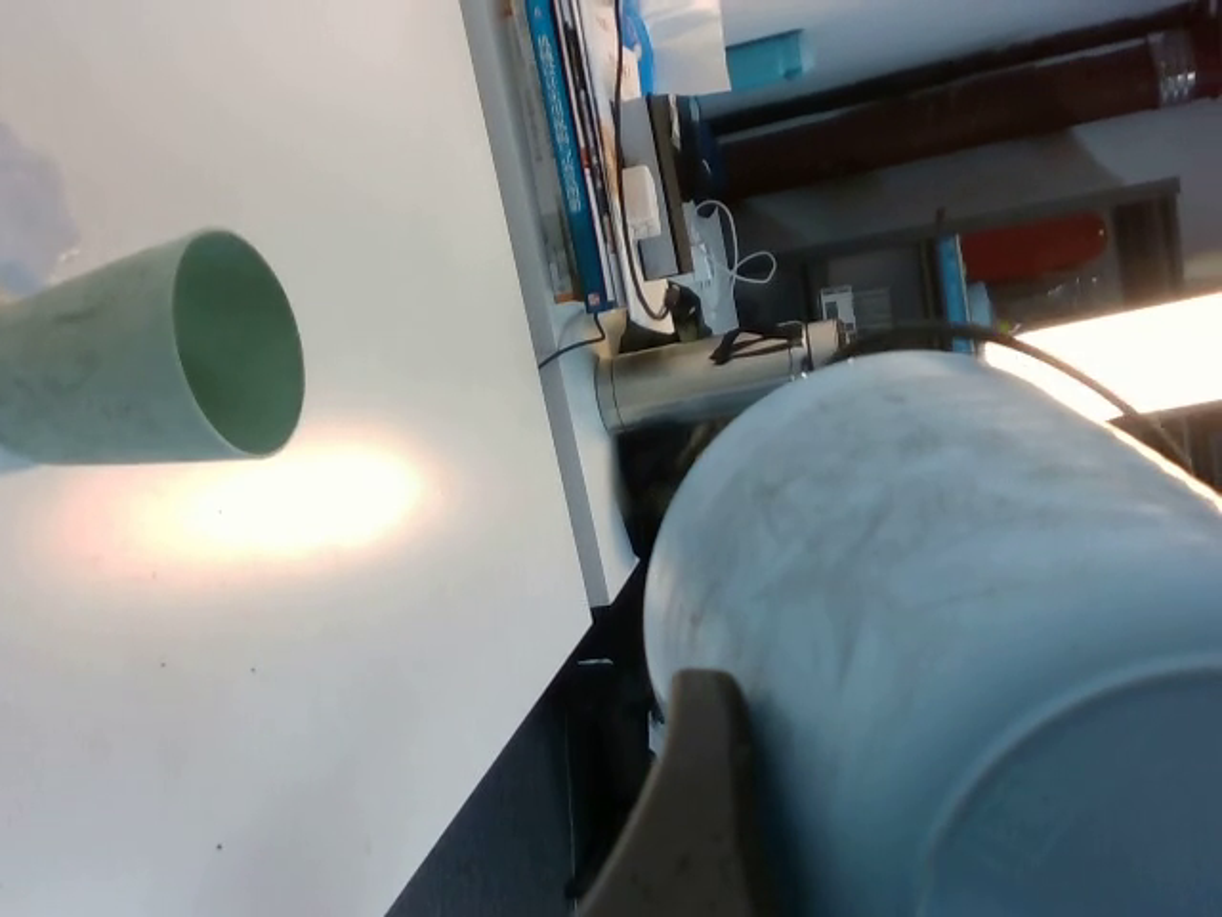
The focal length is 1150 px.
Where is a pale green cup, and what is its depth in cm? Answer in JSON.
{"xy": [153, 354], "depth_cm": 35.4}
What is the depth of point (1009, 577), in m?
0.094
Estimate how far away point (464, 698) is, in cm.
71.7
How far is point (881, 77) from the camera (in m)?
2.397
